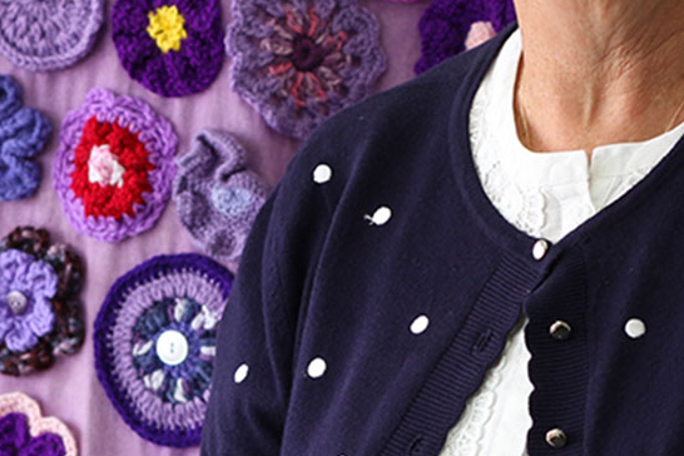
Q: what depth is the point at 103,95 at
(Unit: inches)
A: It's 51.0 inches away.
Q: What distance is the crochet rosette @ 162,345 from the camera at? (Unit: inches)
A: Approximately 50.6 inches.
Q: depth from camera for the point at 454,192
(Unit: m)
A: 1.052 meters, roughly.
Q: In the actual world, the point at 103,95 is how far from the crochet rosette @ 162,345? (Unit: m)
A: About 0.151 meters, straight-line.
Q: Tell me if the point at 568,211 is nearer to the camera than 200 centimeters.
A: yes
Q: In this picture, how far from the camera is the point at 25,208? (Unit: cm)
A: Approximately 131.7 centimeters.
